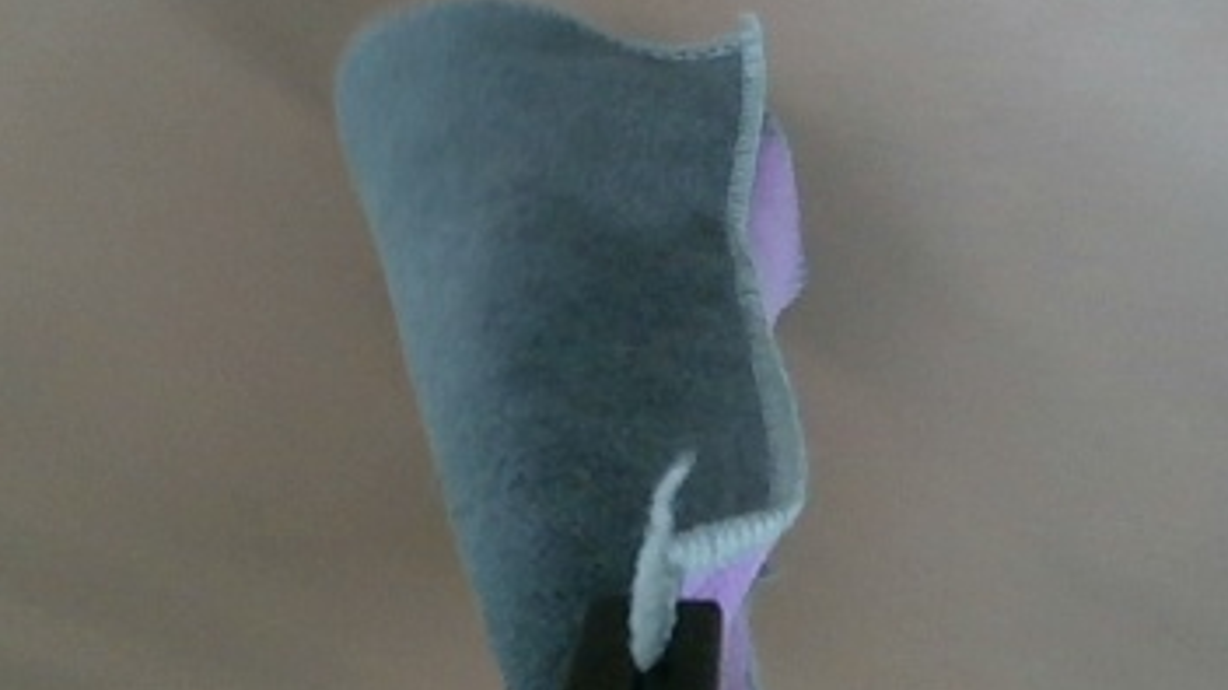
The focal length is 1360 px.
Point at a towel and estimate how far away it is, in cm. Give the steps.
Pixel: (568, 345)
Edges: (421, 408), (774, 322)
Apparent size = sqrt((774 - 421)^2 + (408 - 322)^2) = 363 px
Physical size ≈ 5.2 cm
Distance from the camera = focal length * physical size / apparent size = 1360 * 5.2 / 363 = 19.5 cm
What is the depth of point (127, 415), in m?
0.551
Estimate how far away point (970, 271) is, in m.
0.584
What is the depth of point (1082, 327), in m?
0.603
